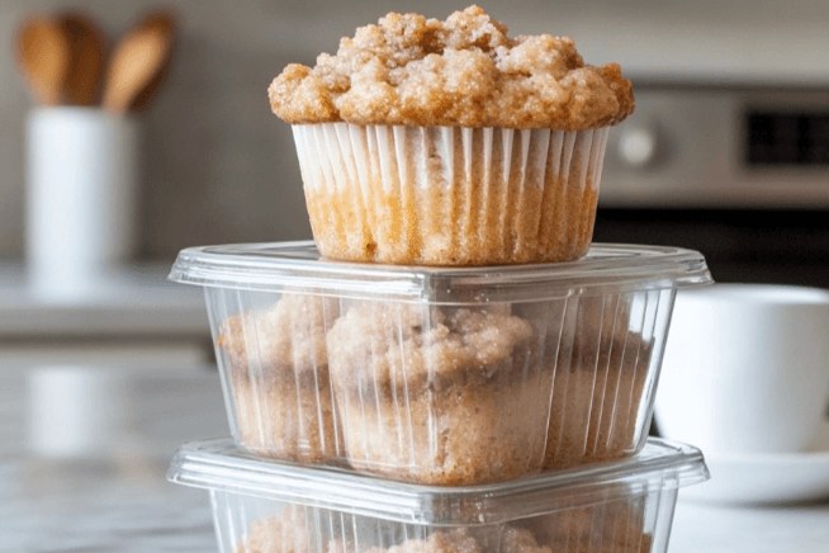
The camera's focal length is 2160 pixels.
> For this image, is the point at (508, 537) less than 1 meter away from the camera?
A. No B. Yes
B
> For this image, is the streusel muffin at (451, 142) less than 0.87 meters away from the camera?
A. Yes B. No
A
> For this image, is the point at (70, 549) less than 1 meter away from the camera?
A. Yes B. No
A
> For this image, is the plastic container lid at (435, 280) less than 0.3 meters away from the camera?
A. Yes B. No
B
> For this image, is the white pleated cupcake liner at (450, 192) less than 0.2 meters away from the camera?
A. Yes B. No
B
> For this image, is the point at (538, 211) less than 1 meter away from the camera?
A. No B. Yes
B
